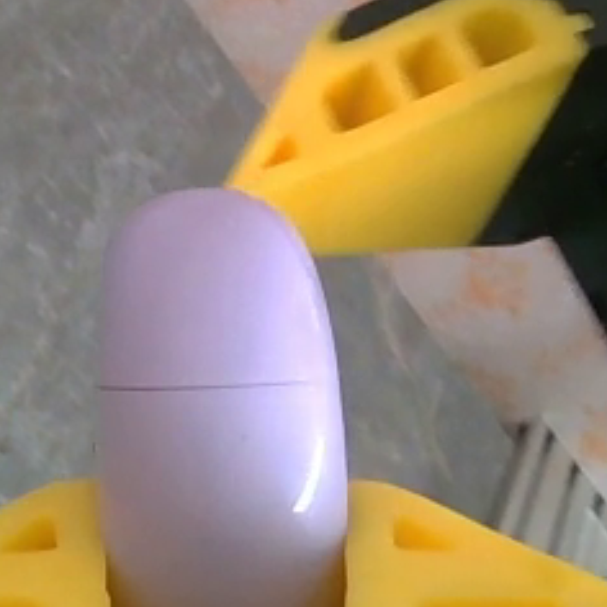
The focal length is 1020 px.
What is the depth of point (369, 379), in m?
0.616
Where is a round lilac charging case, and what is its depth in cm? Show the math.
Position in the image: (219, 435)
Edge pixels: (99, 464), (345, 464)
Size in pixels = 345 - 99 = 246 px
Physical size ≈ 1.9 cm
Distance = focal length × physical size / size in pixels = 1020 × 1.9 / 246 = 7.9 cm
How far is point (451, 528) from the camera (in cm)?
7.9
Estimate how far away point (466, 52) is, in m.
0.158
